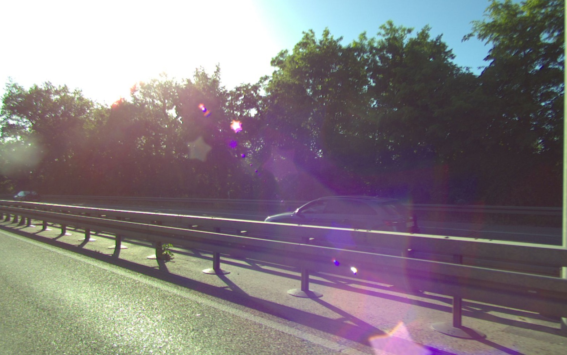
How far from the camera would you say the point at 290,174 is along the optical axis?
26.7m

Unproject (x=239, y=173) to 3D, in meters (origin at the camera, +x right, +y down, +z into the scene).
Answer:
(-3.79, -0.35, 30.90)

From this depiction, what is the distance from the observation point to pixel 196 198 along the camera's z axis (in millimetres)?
30220

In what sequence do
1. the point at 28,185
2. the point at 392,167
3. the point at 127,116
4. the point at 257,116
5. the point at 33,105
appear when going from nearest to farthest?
the point at 392,167, the point at 257,116, the point at 127,116, the point at 33,105, the point at 28,185

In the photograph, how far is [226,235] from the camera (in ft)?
30.1

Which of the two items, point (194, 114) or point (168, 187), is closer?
point (194, 114)

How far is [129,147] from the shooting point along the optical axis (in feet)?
125

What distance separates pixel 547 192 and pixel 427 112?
6.43m

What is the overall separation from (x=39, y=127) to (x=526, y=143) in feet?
209

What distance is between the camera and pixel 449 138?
61.3ft

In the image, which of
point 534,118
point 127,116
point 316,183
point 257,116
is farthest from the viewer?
point 127,116

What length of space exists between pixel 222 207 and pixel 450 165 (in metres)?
16.1

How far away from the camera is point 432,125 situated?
60.2ft

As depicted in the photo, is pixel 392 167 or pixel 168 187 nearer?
pixel 392 167

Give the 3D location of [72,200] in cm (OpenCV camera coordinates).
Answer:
(-2739, 287, 4547)

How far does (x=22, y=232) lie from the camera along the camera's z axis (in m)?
12.5

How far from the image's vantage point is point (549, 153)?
16923 millimetres

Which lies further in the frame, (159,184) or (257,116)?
(159,184)

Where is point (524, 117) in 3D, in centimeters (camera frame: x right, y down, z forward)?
(1076, -260, 1671)

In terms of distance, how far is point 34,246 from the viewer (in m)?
9.30

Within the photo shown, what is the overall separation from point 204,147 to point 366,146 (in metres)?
15.4

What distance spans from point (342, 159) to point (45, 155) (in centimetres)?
5619

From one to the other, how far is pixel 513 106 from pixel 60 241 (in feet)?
61.3
